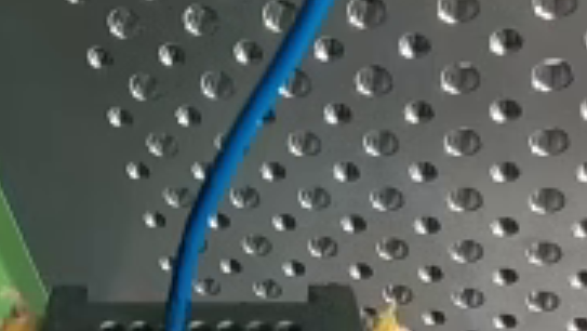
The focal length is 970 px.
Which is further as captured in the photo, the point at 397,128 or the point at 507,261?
the point at 507,261

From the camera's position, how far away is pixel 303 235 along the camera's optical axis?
0.287 m

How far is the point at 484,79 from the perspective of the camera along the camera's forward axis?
0.240m

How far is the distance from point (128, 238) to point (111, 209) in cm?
1.3

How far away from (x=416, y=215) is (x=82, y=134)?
0.096 m

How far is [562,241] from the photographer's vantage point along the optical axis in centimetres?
27.2

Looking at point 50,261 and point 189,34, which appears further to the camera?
point 50,261

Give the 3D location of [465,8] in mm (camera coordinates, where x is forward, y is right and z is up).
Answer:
(229, 38, 35)

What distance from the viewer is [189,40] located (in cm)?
24.5

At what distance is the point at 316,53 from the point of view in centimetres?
24.3

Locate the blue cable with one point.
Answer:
[296,43]

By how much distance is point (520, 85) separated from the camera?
0.787ft

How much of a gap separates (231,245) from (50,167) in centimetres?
6.0

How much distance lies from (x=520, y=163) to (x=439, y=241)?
36 mm

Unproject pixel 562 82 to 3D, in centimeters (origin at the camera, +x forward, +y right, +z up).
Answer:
(23.9, 6.2, 1.9)

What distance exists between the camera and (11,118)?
27.5cm

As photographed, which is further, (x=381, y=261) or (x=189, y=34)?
(x=381, y=261)

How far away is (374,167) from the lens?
26.5 cm
